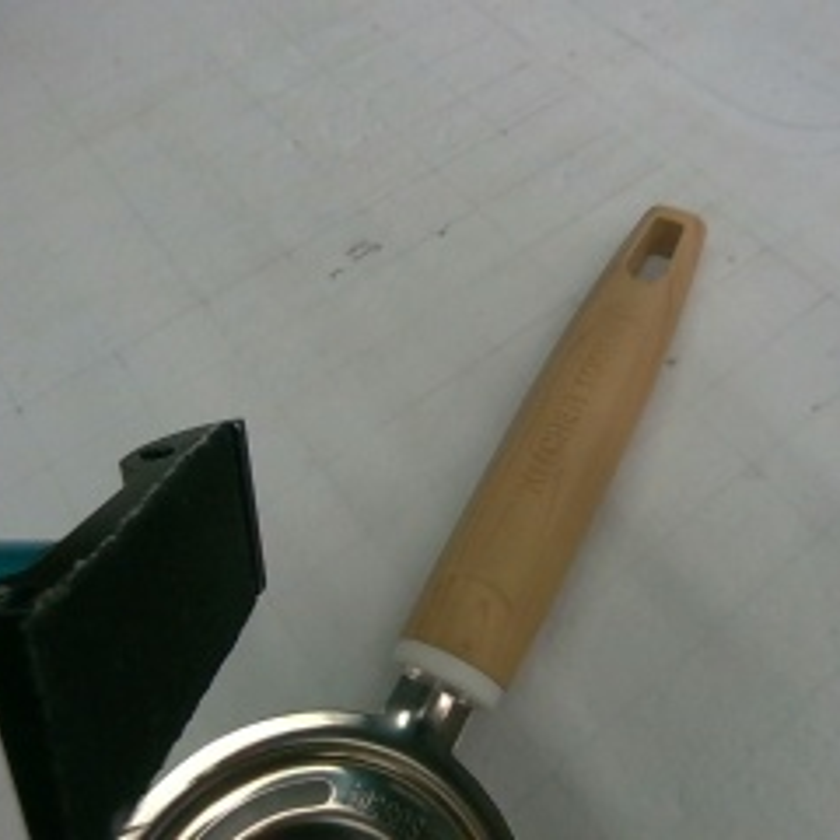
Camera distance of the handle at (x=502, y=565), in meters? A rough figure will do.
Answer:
About 0.13 meters.
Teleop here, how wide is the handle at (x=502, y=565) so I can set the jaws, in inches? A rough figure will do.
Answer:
About 1 inch.
